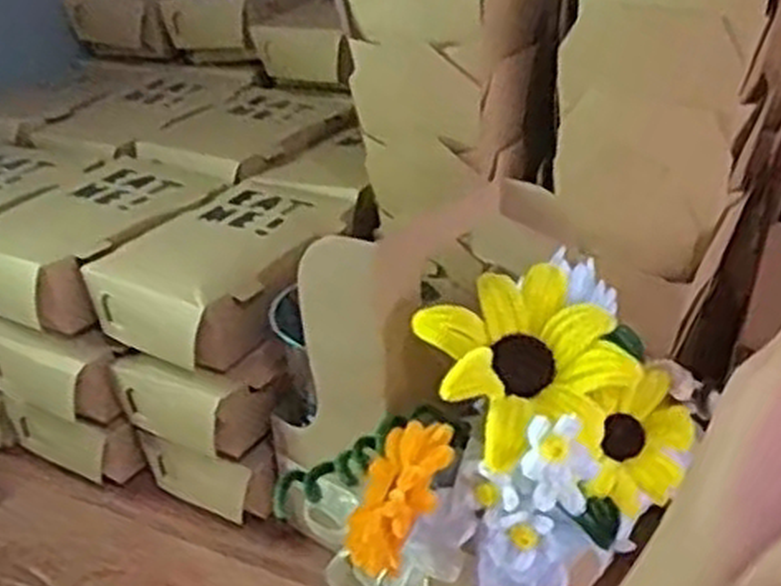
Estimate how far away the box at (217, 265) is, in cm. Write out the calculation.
Endpoints: (106, 335), (354, 203)
Real size ≈ 17.0 cm
Size in the image = sqrt((354 - 106)^2 + (335 - 203)^2) = 281 px
Focal length ≈ 950 px
Depth = focal length * real size / size in the image = 950 * 17.0 / 281 = 57.5 cm
